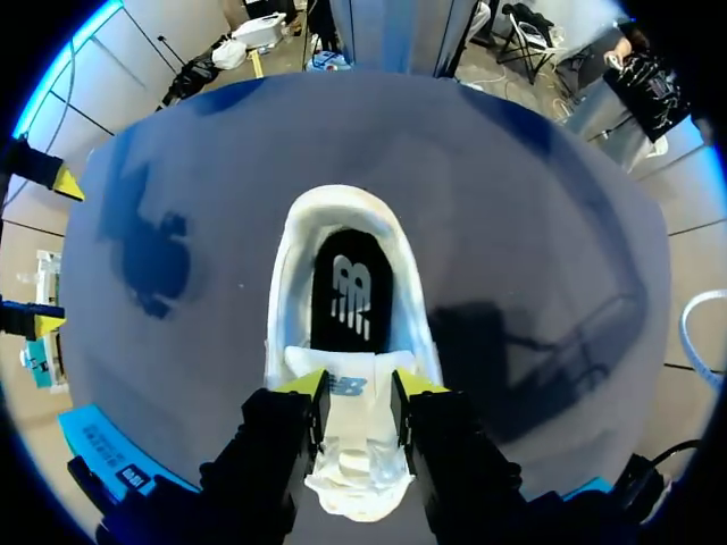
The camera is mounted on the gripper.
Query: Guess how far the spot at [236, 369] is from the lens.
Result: 8.3 inches from the camera.
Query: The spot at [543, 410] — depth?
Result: About 7.6 inches from the camera.
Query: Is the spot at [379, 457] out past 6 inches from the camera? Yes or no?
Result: No
